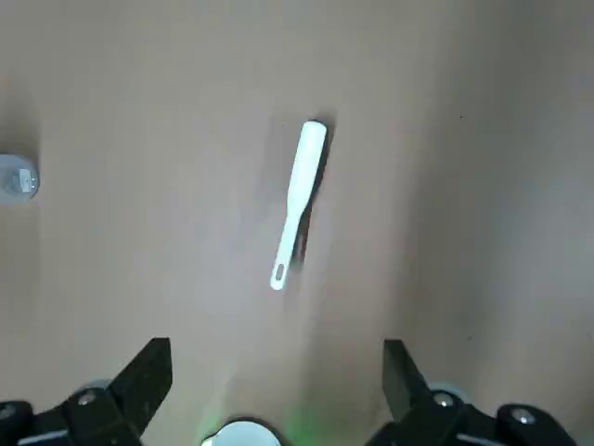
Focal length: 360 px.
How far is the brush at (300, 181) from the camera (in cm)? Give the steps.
True size ~ 27.2 cm
Edge pixels: (274, 288), (316, 122)
Size in the image = sqrt((316 - 274)**2 + (288 - 122)**2) = 171 px
Distance = focal length * true size / size in the image = 360 * 27.2 / 171 = 57.3 cm
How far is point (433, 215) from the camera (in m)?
0.624
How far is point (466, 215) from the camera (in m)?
0.620
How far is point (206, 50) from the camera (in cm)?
61.0
